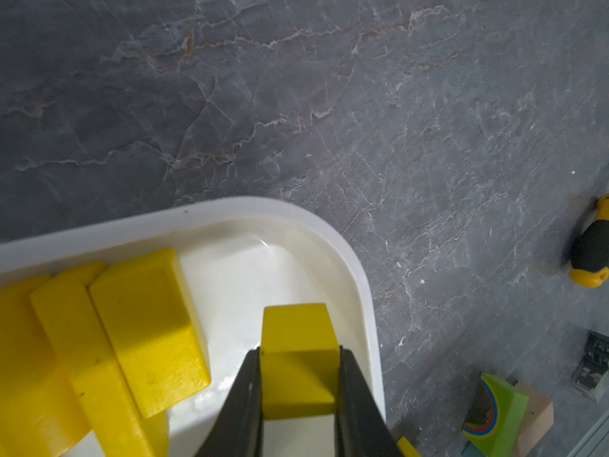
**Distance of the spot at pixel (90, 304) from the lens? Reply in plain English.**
The spot at pixel (90, 304) appears at a camera distance of 3.6 in.

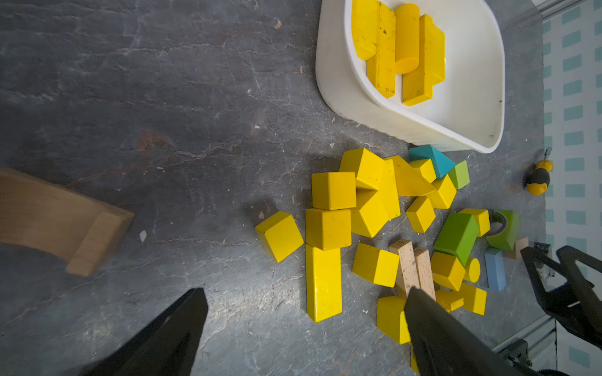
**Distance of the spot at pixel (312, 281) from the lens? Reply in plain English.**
The spot at pixel (312, 281) appears at a camera distance of 7.1 in.

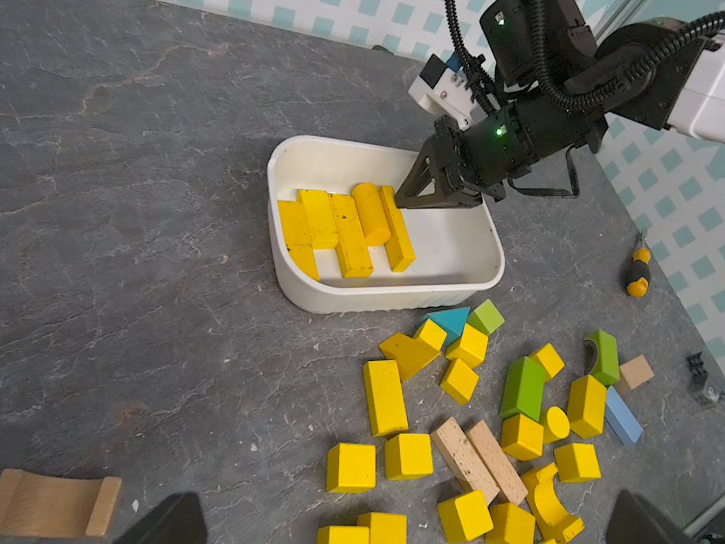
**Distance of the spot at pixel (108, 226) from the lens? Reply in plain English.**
The spot at pixel (108, 226) appears at a camera distance of 14.8 in.

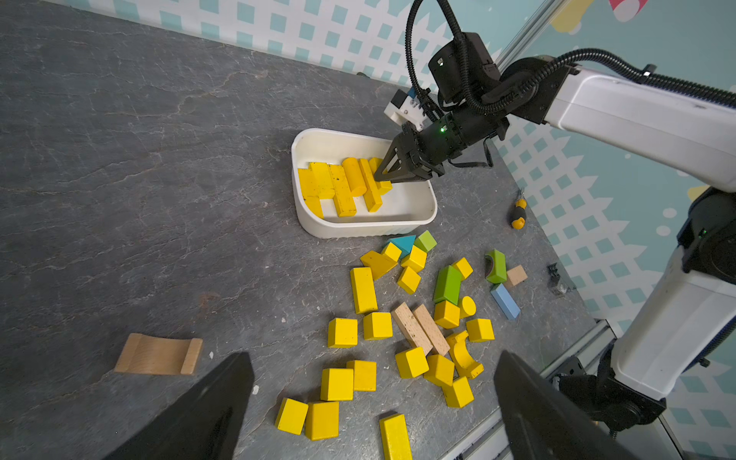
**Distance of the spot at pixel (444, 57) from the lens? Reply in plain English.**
The spot at pixel (444, 57) appears at a camera distance of 13.2 in.

